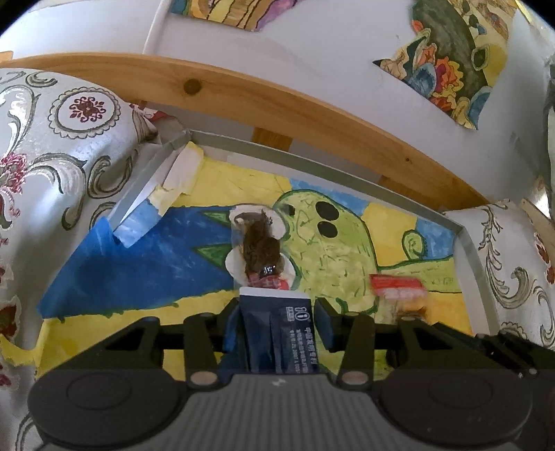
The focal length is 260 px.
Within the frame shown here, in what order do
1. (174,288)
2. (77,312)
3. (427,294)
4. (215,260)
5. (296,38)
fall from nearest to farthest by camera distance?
1. (77,312)
2. (174,288)
3. (215,260)
4. (427,294)
5. (296,38)

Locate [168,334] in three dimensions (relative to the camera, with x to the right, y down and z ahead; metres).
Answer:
(-0.042, 0.035, 0.087)

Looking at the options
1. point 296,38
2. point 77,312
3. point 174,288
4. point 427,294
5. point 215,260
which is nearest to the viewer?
point 77,312

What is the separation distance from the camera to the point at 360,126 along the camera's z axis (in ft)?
0.914

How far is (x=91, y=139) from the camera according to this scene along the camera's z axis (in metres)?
0.157

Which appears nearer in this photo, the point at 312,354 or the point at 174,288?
the point at 312,354

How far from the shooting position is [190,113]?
0.823 ft

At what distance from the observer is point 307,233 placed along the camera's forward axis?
9.01 inches

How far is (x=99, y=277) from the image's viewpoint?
130mm

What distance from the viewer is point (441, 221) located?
0.275m

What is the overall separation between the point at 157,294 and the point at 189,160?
13.5 cm

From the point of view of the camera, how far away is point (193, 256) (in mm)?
182

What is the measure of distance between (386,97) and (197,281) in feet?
1.167

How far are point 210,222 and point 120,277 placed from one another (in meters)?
0.087

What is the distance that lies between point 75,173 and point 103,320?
112 mm

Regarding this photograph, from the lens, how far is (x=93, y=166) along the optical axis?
6.50 inches

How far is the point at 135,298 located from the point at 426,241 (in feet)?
0.971

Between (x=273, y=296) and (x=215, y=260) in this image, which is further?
(x=215, y=260)

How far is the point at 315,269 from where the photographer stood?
0.208 m

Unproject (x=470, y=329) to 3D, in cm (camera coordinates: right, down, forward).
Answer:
(20.4, 9.5, 20.9)

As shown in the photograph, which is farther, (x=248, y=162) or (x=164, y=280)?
(x=248, y=162)

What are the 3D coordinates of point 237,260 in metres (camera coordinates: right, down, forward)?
(-0.032, 0.014, 0.192)

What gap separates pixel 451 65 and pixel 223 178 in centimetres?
40.5
